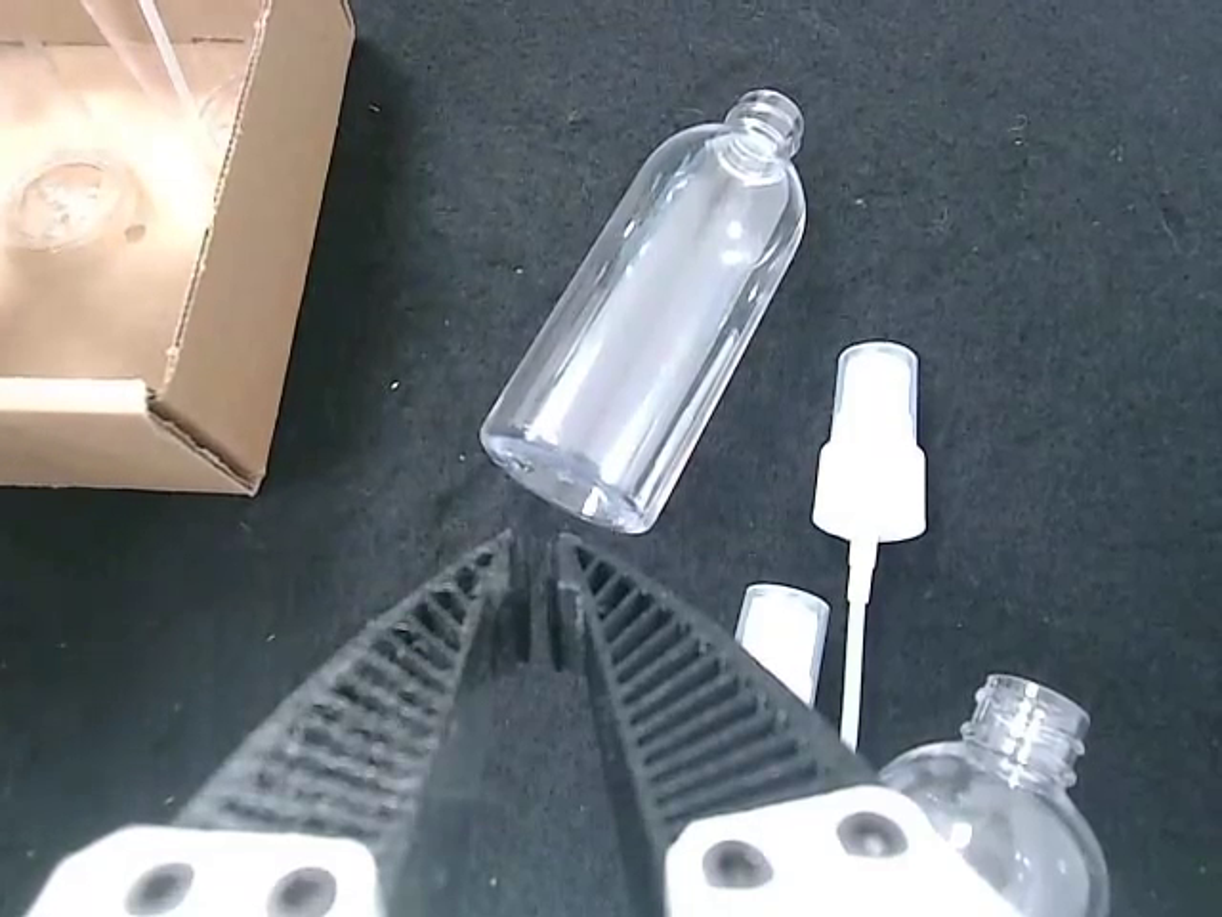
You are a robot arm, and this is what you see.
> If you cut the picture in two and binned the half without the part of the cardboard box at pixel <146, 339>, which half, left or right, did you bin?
right
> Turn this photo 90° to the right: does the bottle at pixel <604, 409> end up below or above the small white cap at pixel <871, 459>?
above
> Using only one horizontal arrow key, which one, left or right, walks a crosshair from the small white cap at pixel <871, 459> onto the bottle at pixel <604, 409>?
left
